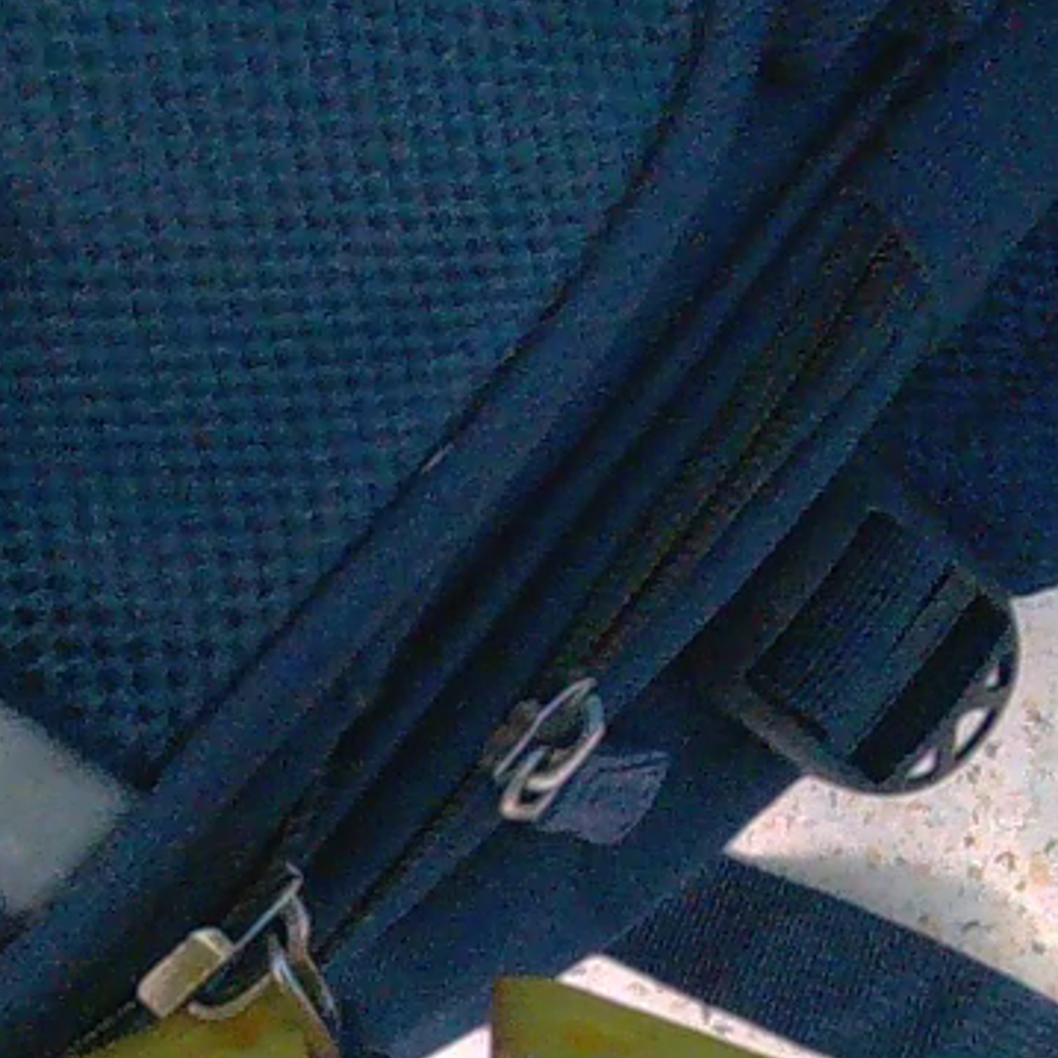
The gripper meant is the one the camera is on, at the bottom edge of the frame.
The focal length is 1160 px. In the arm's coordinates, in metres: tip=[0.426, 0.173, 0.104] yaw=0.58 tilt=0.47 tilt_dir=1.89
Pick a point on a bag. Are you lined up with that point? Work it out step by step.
Bag: pixel (178, 431)
Where the gripper would land: (419, 1035)
Offset right in the picture ≈ -0.019 m
Offset up in the picture ≈ 0.047 m
Picture right, in the arm's axes = (cos(yaw), sin(yaw)) = (cos(0.58), sin(0.58)) = (0.836, 0.548)
Picture up, in the arm's axes = (-sin(yaw), cos(yaw)) = (-0.548, 0.836)
Move = offset right × picture right + offset up × picture up = -0.019 × (0.836, 0.548) + 0.047 × (-0.548, 0.836) = (-0.042, 0.029) m
New position = tip + move = (0.426, 0.173) + (-0.042, 0.029) = (0.384, 0.202) m
Length of the move = √((-0.042)² + 0.029²) = 0.051 m
Lined up (within 0.02 m)? 0.051 ≥ 0.02, so no
